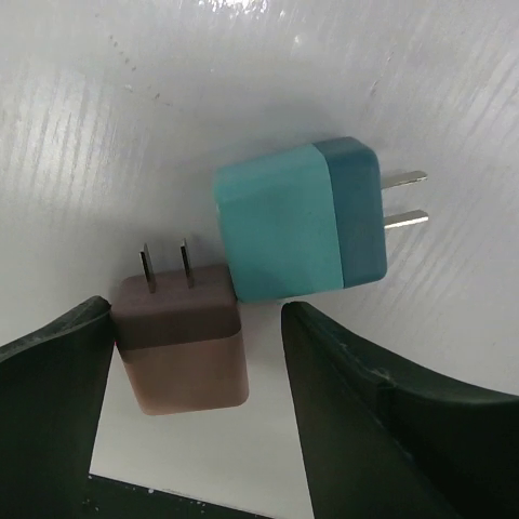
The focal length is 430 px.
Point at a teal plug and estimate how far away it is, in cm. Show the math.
Location: (302, 222)
Endpoints: (310, 145), (342, 288)
Apparent size = sqrt((342 - 310)^2 + (288 - 145)^2) = 147 px
Physical size: about 4.2 cm
Distance = focal length * physical size / apparent size = 430 * 4.2 / 147 = 12.3 cm
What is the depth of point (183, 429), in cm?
18.5
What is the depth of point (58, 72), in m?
0.12
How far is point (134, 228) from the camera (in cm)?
14.5
